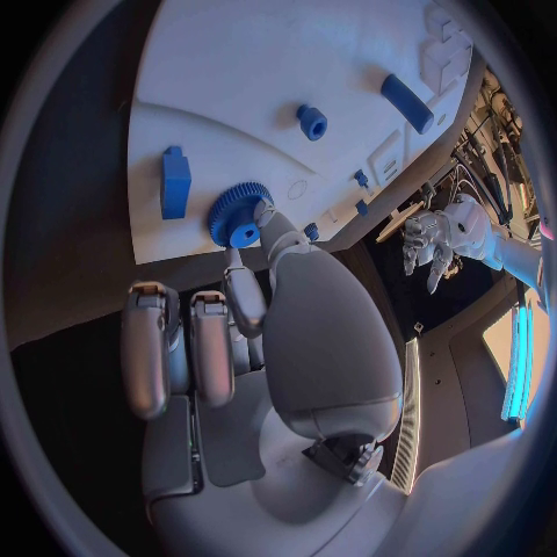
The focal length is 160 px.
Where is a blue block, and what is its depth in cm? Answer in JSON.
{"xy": [175, 182], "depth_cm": 5.5}
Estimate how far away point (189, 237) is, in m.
0.13
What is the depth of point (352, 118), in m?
0.09
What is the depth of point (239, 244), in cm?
13.3
